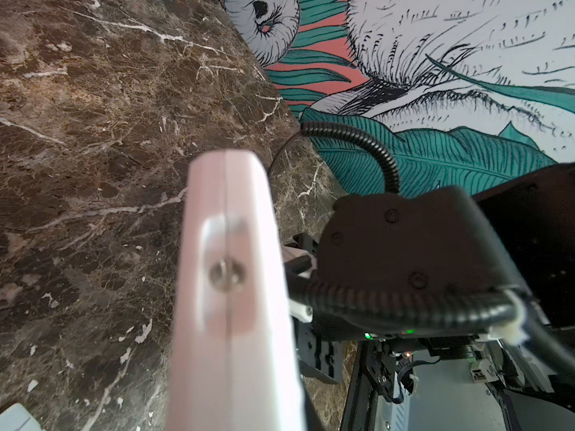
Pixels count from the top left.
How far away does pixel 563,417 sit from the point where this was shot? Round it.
Depth: 112 centimetres.

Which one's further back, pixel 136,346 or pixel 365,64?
Pixel 365,64 is the farther one.

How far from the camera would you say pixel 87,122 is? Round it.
Depth: 25 centimetres.

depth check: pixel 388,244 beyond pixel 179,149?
no

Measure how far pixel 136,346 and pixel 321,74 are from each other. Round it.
66 centimetres

